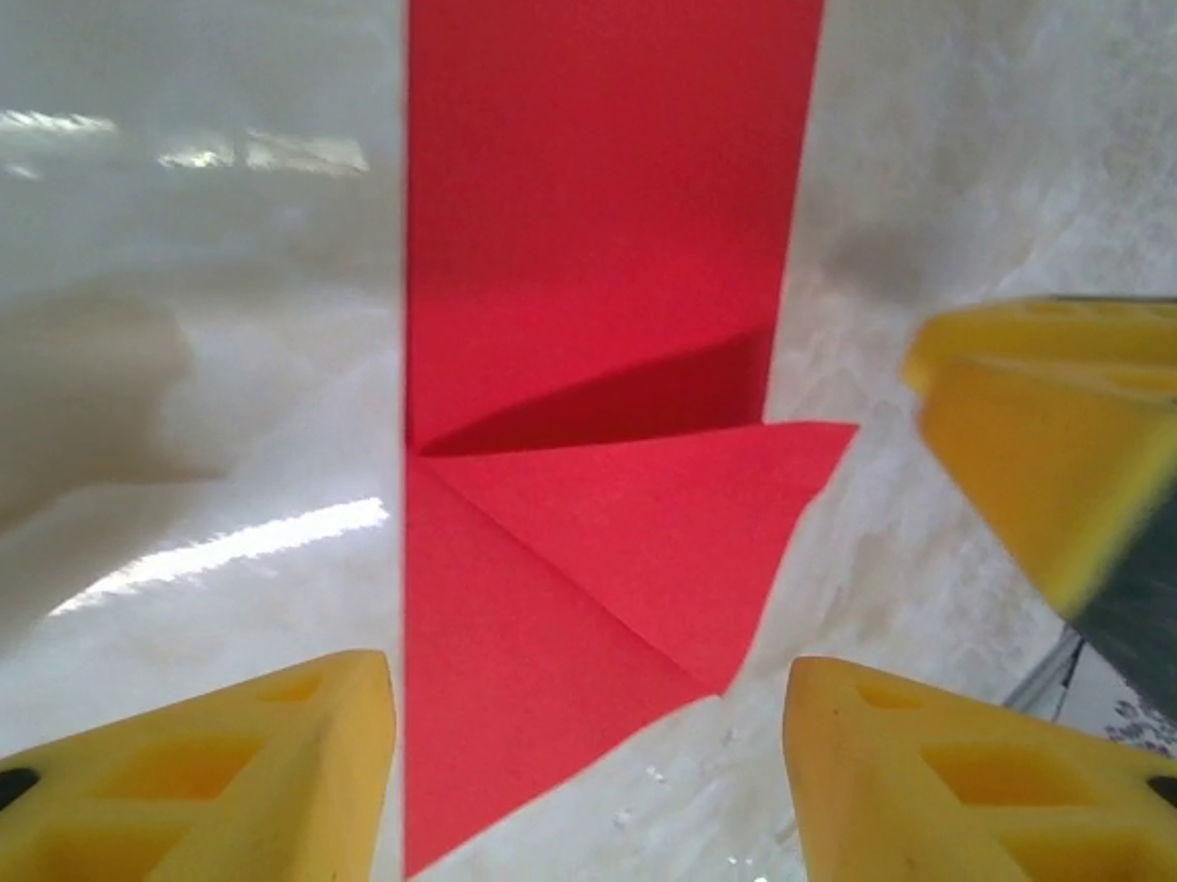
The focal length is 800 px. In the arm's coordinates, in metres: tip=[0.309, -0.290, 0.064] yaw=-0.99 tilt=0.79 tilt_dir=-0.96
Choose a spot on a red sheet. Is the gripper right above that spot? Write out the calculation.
Red sheet: pixel (612, 59)
Going straight down, the gripper lands at: (367, 524)
Gap right in the image: about 0.052 m
Gap up in the image: about 0.066 m
Image right, in the arm's axes = (cos(yaw), sin(yaw)) = (cos(-0.99), sin(-0.99)) = (0.549, -0.836)
Image up, in the arm's axes = (-sin(yaw), cos(yaw)) = (0.836, 0.549)
Move = gap right * image right + gap up * image up = 0.052 * (0.549, -0.836) + 0.066 * (0.836, 0.549) = (0.084, -0.007) m
Goal = tip + move = (0.309, -0.290) + (0.084, -0.007) = (0.393, -0.297) m
Distance to move = sqrt(0.084^2 + (-0.007)^2) = 0.084 m
Lined up (within 0.02 m)? 0.084 >= 0.02, so no
